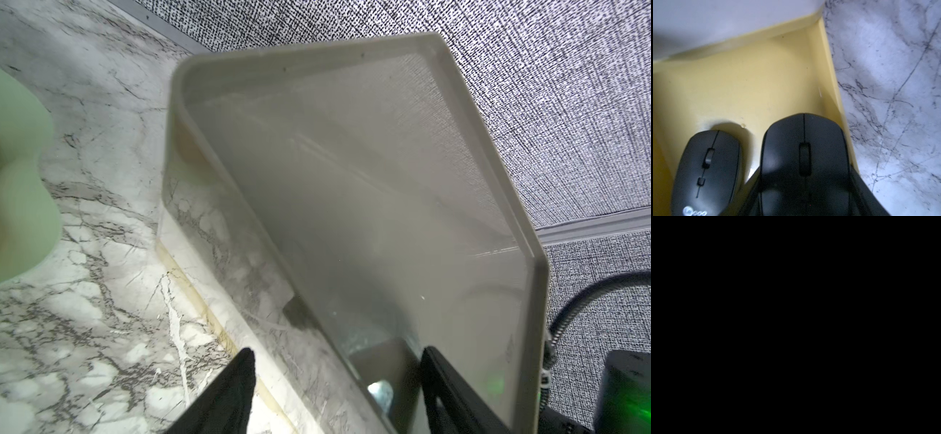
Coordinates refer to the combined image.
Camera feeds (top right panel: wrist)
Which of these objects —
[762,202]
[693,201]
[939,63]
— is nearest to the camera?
[762,202]

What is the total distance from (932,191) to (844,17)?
22.7 centimetres

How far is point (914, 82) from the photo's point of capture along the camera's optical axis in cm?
13.6

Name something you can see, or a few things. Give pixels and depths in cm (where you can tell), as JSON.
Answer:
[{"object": "open yellow drawer", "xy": [738, 75], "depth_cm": 13.0}, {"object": "black mouse", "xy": [803, 164]}]

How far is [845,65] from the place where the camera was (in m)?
0.13

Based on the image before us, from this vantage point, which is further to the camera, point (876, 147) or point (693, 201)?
point (876, 147)

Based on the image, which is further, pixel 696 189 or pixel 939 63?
pixel 939 63

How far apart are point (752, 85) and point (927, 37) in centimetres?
20.8

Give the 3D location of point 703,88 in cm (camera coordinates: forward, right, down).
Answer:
(13.0, -9.7, -1.9)

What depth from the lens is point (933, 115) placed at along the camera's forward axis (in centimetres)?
13.9

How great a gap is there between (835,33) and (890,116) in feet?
0.36

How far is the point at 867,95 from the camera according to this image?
13.7 cm

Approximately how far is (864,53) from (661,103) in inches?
8.80

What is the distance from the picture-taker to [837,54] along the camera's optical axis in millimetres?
133

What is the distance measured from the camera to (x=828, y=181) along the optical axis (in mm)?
71

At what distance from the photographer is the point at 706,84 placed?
130mm

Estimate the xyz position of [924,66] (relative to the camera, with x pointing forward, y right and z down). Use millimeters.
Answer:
(135, 151, -45)

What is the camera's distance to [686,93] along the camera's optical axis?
0.13 meters
